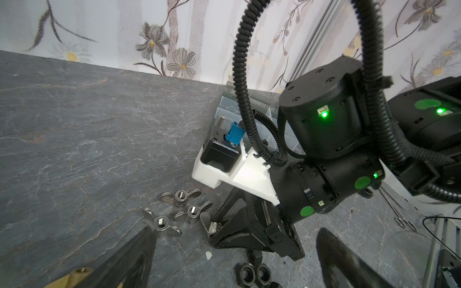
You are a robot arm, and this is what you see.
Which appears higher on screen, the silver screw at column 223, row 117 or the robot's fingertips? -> The silver screw at column 223, row 117.
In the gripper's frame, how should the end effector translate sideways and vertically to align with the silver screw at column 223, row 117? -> Left: 2.5 cm and down: 2.8 cm.
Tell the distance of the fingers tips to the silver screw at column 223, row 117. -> 28.3 cm.
